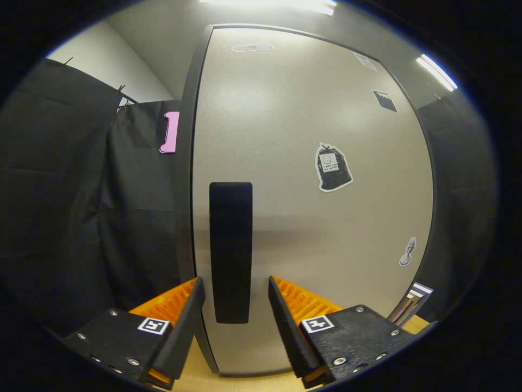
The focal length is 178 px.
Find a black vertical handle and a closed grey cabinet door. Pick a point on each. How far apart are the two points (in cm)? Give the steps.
Black vertical handle: at (230, 250), depth: about 13.8 cm
Closed grey cabinet door: at (310, 228), depth: about 15.0 cm
Difference across the image: about 7.3 cm
Depth difference = 15.0 - 13.8 = 1.2 cm
Straight-line distance = sqrt(difference across the image^2 + depth difference^2) = sqrt(7.3^2 + 1.2^2) = 7.4 cm
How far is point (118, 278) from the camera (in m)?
0.715
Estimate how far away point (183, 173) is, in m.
0.146
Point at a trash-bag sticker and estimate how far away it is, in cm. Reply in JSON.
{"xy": [332, 167], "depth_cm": 14.9}
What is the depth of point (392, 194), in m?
0.153
